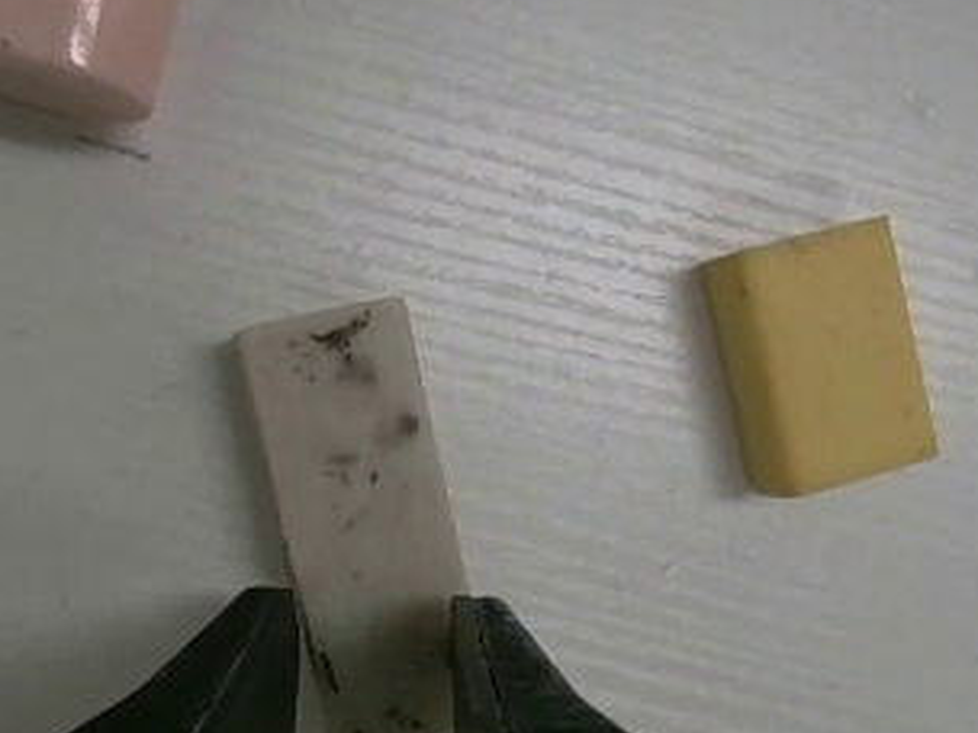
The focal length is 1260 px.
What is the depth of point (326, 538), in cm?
15.2
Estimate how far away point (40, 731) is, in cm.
15.4
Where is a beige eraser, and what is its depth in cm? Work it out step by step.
Pixel: (812, 310)
Endpoints: (794, 239), (847, 481)
Size in pixels = √((847 - 794)² + (481 - 239)²) = 248 px
True size ≈ 3.1 cm
Depth = focal length · true size / size in pixels = 1260 · 3.1 / 248 = 15.8 cm
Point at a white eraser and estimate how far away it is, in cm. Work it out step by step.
Pixel: (332, 380)
Endpoints: (289, 547), (452, 511)
Size in pixels = √((452 - 289)² + (547 - 511)²) = 167 px
True size ≈ 2.0 cm
Depth = focal length · true size / size in pixels = 1260 · 2.0 / 167 = 15.1 cm
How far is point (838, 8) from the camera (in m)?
0.169
